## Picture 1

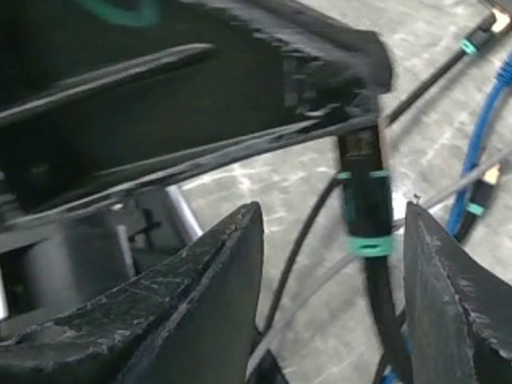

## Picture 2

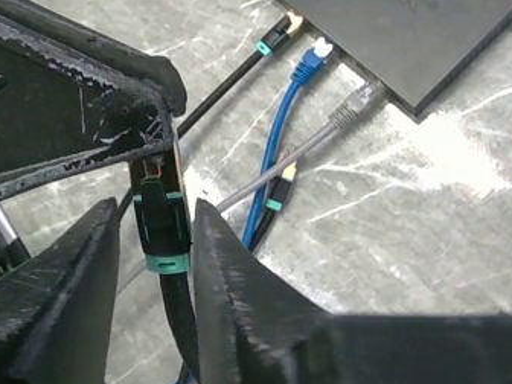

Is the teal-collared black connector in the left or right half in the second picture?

left

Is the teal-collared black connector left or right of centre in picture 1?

right

